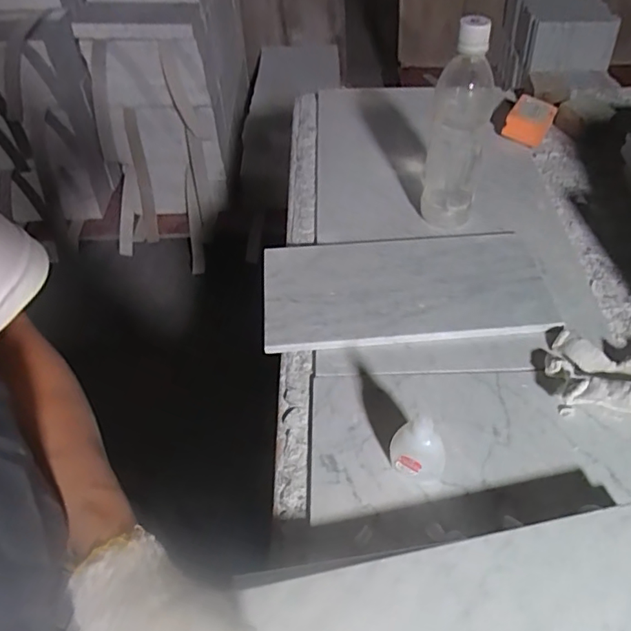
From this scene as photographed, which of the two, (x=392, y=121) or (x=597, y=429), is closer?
(x=597, y=429)

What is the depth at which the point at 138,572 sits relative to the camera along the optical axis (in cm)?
24.5

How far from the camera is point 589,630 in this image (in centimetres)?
28.3

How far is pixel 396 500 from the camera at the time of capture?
39.6cm

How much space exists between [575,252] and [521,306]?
0.149m

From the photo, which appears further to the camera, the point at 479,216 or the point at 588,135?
the point at 588,135

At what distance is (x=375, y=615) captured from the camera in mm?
300

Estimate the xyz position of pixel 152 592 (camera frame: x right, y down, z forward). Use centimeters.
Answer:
(-7.8, 13.4, 23.7)

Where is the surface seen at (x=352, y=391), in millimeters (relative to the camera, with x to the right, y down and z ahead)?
(37, 74, 480)

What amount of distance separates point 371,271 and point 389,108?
41.7 cm

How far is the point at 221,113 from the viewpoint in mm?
1804

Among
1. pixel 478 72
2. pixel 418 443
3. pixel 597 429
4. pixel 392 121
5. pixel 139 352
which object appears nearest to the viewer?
pixel 418 443

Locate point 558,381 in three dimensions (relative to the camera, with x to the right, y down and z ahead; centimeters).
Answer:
(23.6, 6.4, 46.8)

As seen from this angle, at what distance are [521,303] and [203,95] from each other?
4.622ft

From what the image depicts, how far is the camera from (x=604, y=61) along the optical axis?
207.1 centimetres

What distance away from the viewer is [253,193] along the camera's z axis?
1791mm

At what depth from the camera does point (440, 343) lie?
0.507 m

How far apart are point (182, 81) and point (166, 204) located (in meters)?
0.352

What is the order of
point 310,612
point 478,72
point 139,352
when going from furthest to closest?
point 139,352
point 478,72
point 310,612

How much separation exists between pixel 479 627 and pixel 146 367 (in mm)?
1549

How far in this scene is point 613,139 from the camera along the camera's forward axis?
2.475 feet

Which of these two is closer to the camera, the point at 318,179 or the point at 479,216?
the point at 479,216

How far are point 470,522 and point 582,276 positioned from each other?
34.5 cm
